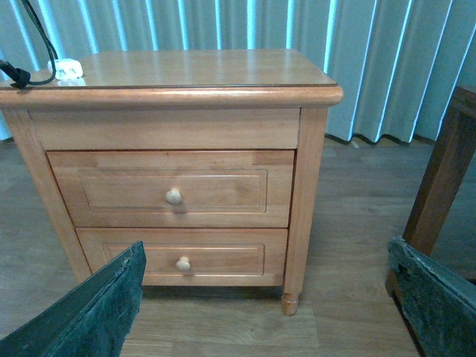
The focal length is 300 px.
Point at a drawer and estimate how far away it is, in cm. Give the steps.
Location: (111, 189)
Opposite edges: (60, 188), (290, 188)
Span in pixels = 290 − 60 = 230 px
Physical span ≈ 37.0 cm
Distance from the camera = focal length × physical span / span in pixels = 300 × 37.0 / 230 = 48.3 cm
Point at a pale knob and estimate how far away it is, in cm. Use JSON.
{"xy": [182, 264], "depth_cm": 53.8}
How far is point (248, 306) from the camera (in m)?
0.666
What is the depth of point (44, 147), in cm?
43.9
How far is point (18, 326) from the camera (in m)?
0.644
